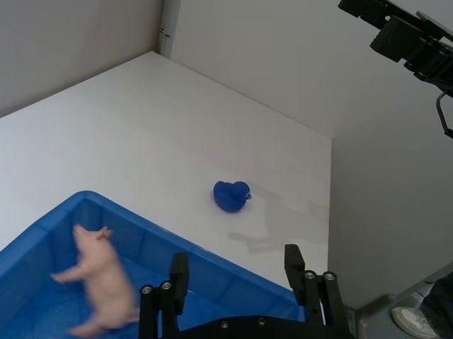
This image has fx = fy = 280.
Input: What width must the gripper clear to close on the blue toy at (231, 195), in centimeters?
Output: Best guess: 5.2 cm.
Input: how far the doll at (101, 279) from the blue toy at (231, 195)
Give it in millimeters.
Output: approx 190 mm
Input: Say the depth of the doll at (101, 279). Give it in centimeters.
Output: That's 24.5 cm.
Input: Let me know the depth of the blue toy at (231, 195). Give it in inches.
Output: Close to 15.0 in.
